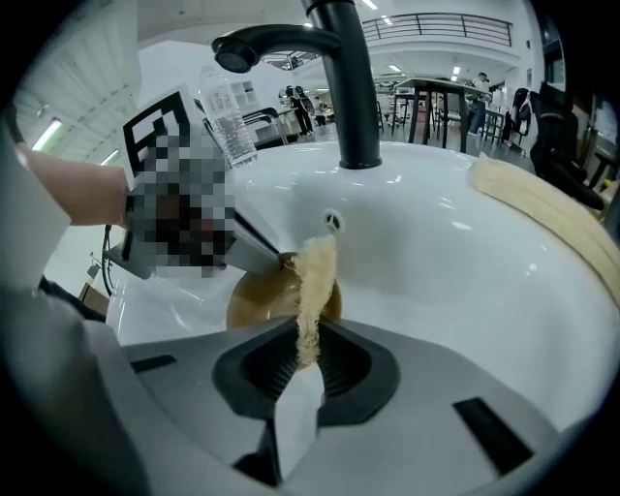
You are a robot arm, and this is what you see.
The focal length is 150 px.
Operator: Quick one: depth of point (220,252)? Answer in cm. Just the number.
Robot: 11.1
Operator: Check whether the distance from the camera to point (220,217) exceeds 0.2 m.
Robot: No.
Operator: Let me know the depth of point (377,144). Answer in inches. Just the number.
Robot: 4.4
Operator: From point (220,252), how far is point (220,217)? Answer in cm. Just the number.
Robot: 2.9
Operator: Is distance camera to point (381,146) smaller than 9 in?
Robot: Yes.
